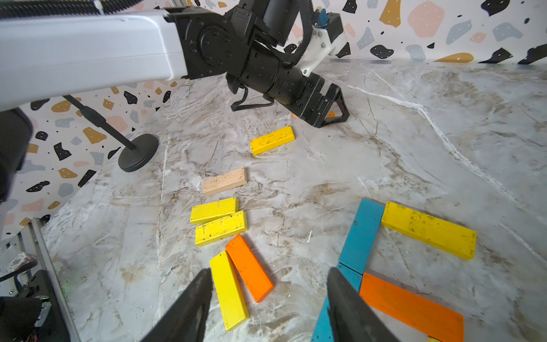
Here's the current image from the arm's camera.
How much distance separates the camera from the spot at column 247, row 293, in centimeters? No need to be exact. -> 27 centimeters
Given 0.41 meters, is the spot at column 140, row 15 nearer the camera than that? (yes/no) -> Yes
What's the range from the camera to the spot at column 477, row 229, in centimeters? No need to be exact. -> 23 centimeters
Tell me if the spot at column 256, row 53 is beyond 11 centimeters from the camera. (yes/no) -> Yes
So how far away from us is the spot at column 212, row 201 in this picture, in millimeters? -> 369 millimeters
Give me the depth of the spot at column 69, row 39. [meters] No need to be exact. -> 0.15 meters
